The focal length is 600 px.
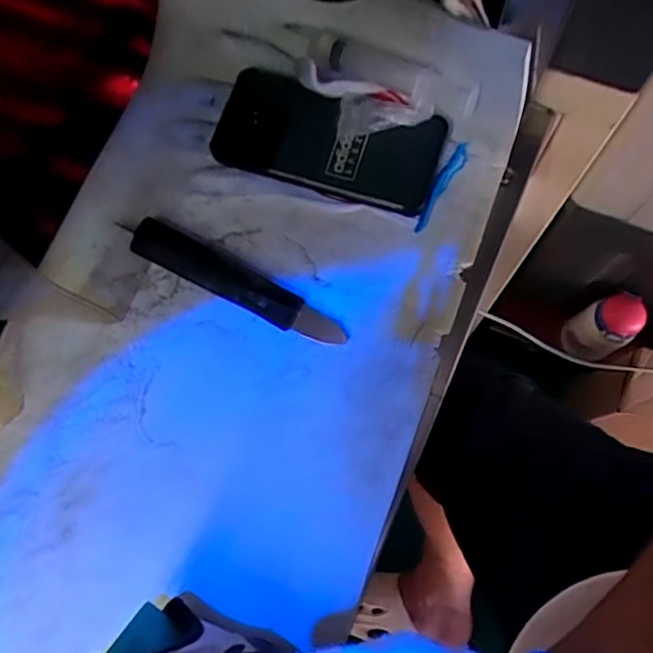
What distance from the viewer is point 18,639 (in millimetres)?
374

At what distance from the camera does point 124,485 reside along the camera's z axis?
39.7cm

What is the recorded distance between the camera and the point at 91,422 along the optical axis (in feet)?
1.345

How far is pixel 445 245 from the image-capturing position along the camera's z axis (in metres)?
0.438

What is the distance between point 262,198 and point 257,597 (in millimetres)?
275

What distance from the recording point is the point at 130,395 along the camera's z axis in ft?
1.362

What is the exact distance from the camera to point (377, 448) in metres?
0.401

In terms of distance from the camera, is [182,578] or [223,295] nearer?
[182,578]

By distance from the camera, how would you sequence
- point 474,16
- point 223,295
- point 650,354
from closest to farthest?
point 474,16
point 223,295
point 650,354

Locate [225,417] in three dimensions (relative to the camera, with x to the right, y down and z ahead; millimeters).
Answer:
(-69, 62, 413)

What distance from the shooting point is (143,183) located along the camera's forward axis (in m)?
0.451

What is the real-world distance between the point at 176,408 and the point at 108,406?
0.153ft

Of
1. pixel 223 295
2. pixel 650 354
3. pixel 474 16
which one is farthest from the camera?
pixel 650 354

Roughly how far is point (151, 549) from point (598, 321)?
0.749 metres

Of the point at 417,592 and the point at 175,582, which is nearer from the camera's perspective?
the point at 175,582

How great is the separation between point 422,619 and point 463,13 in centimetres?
82.8

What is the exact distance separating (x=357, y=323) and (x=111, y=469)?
193 mm

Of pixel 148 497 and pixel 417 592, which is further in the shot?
pixel 417 592

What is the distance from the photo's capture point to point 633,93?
1.426ft

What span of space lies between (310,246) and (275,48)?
6.26 inches

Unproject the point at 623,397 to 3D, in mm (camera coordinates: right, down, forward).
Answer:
(419, 100, 850)

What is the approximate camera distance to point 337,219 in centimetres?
45.0

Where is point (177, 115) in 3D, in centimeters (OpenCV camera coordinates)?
(-11.5, -16.3, 46.6)
